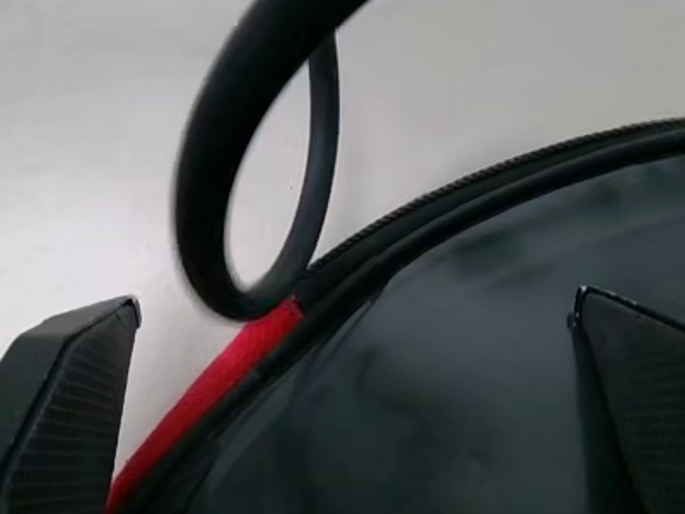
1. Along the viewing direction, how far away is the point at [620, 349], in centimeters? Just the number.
9.3
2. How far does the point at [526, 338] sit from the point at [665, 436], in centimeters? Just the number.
2.6
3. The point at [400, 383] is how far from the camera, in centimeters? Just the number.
10.1
